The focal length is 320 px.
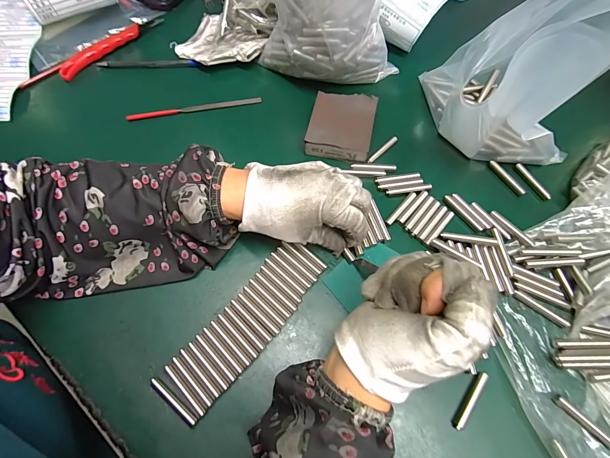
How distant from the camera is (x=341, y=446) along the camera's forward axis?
163 mm

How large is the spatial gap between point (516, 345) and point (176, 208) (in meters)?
0.30

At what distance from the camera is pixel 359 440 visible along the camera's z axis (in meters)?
0.16

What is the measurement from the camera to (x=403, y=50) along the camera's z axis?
43.1cm

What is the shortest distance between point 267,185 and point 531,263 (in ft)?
0.83

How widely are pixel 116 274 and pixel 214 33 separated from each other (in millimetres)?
354

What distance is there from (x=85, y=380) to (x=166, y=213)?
5.84 inches

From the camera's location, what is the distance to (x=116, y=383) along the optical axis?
0.26m

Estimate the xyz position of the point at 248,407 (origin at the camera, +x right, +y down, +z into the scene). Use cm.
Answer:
(-4.4, 13.9, 25.4)

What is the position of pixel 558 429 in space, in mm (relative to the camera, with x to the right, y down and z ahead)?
(191, 151, 243)

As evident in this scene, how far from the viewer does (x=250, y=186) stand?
266 millimetres

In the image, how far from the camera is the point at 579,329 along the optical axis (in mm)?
278

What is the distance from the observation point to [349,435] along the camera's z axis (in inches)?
6.45

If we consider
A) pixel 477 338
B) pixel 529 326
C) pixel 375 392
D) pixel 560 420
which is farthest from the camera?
pixel 529 326

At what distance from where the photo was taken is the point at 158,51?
471 mm

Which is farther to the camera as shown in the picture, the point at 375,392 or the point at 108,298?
the point at 108,298

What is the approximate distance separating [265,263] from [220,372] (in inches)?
3.82

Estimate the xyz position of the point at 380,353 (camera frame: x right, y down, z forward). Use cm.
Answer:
(4.1, 6.8, 17.6)

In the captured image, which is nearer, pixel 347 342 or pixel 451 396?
pixel 347 342

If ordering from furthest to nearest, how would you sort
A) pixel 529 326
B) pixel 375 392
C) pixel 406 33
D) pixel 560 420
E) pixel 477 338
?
1. pixel 406 33
2. pixel 529 326
3. pixel 560 420
4. pixel 375 392
5. pixel 477 338

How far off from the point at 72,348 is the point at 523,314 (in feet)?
1.28

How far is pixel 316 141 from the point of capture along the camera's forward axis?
345 mm

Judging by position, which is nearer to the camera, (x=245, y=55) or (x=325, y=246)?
(x=325, y=246)
